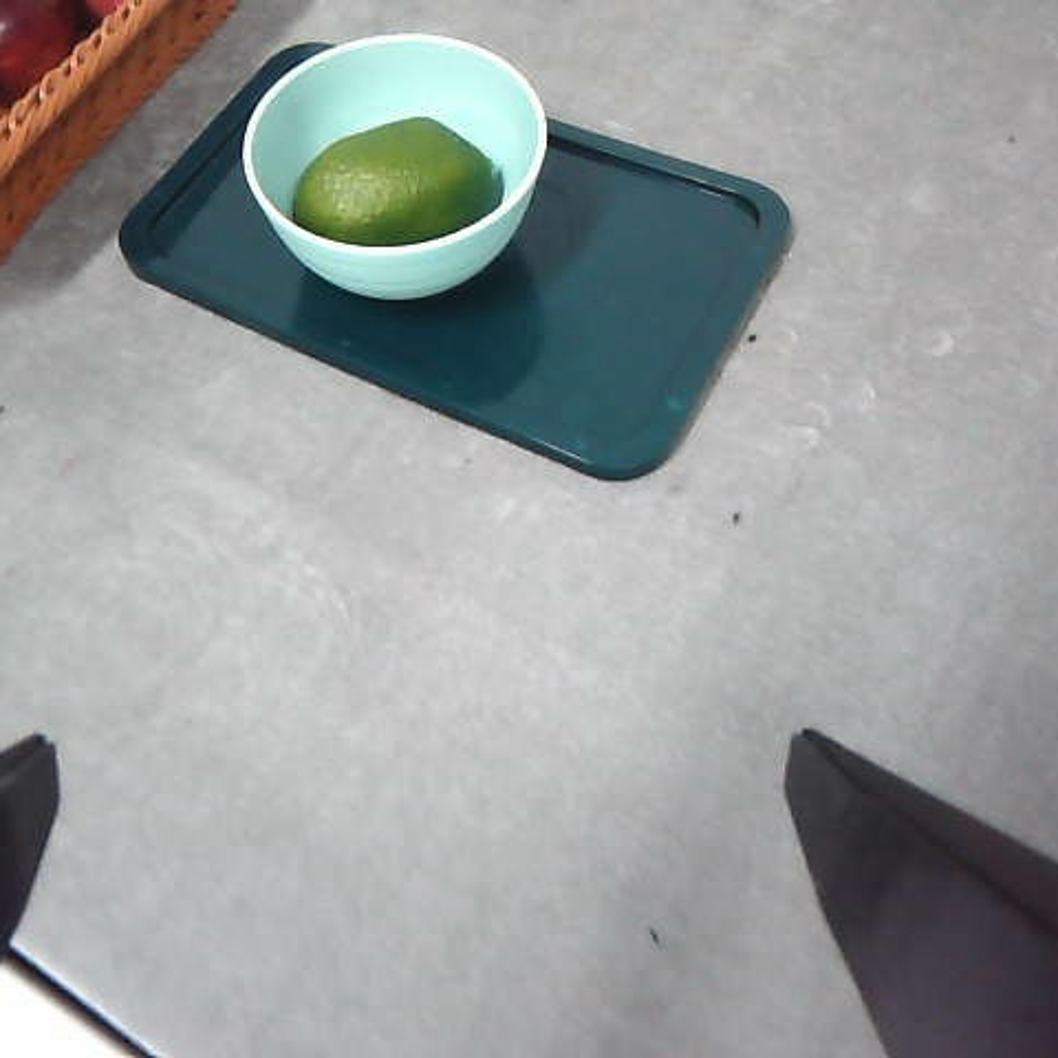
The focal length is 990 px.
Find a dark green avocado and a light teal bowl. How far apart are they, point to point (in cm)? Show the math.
Dark green avocado: pixel (397, 181), depth: about 39.2 cm
Light teal bowl: pixel (393, 263), depth: about 37.6 cm
Difference in the image plane: about 3.6 cm
Depth difference = 39.2 - 37.6 = 1.6 cm
Total distance = sqrt(difference in the image plane^2 + depth difference^2) = sqrt(3.6^2 + 1.6^2) = 3.9 cm
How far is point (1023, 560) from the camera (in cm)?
35.7
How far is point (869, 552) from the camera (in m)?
0.362
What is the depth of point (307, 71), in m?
0.414
